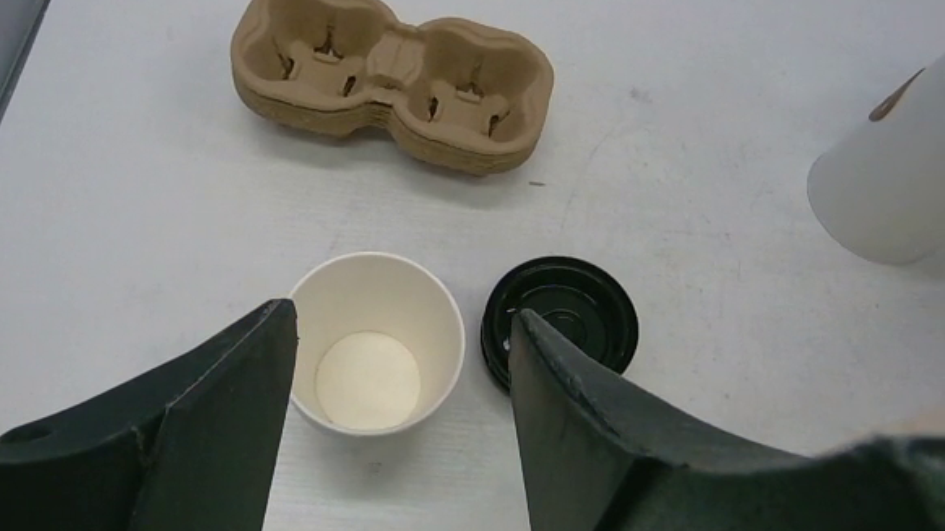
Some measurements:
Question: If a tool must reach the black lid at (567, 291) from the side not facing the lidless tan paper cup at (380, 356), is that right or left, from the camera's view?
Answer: right

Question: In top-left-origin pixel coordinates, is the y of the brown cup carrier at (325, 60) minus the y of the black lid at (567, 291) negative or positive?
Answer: negative

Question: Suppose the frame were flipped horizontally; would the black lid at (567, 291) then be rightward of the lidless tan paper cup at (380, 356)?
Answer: no

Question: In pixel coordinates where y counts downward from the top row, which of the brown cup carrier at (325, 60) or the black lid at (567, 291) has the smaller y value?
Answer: the brown cup carrier

